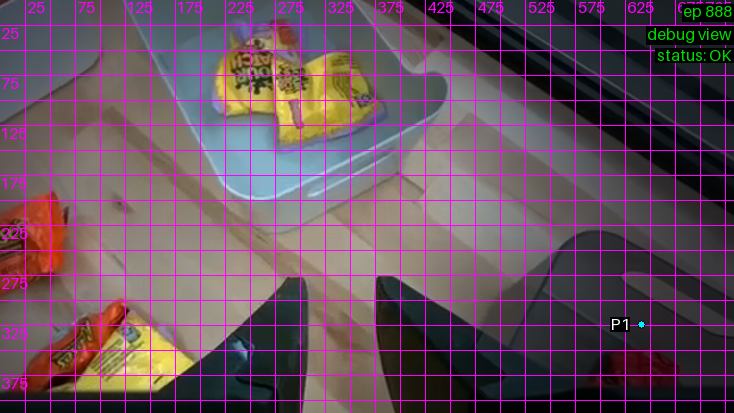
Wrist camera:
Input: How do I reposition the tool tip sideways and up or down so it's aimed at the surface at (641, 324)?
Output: Right by 18.2 cm, then down by 8.8 cm
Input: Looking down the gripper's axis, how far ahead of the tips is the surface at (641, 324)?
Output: 12.5 cm
